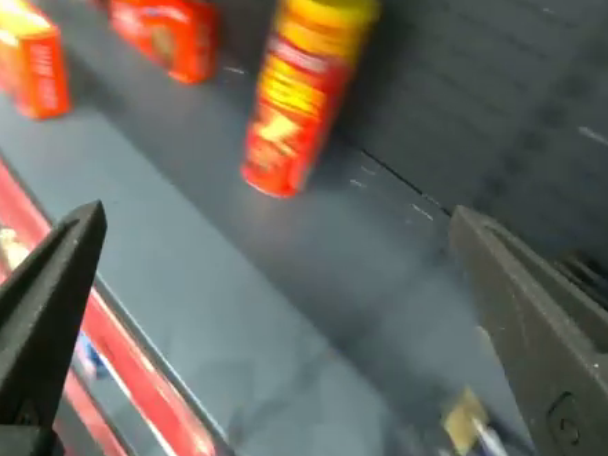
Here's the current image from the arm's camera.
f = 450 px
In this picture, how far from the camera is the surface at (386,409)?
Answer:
358 mm
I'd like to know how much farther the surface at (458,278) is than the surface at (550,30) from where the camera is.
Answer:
114 mm
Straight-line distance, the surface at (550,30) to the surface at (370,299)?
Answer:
254 mm
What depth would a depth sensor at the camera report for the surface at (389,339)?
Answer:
401 mm
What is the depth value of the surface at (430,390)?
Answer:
380 mm
